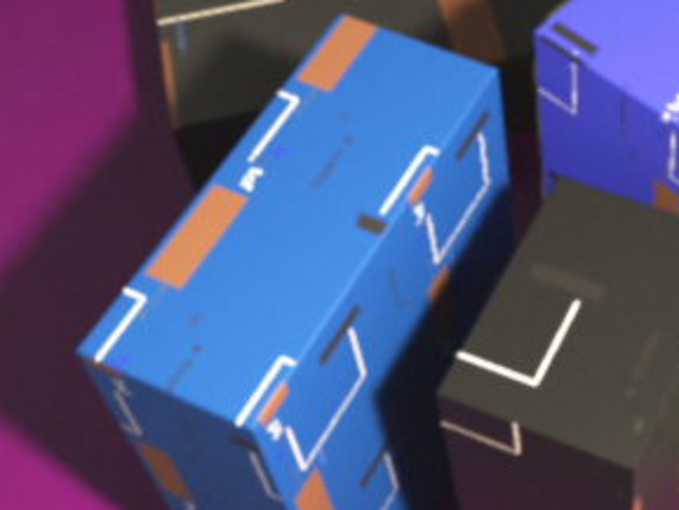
Determine whether point <419, 386> is located at a distance greater than 1000 millimetres from the camera.
(A) Yes
(B) No
(B) No
For this image, determine the depth of point <165, 433>.
(A) 234 millimetres
(B) 488 millimetres
(C) 2119 millimetres
(D) 1016 millimetres
(B) 488 millimetres
Point <501, 191> closer than point <595, 332>?
(A) No
(B) Yes
(A) No
i need the depth for the box at <590, 414>
(A) 218 millimetres
(B) 434 millimetres
(C) 864 millimetres
(B) 434 millimetres
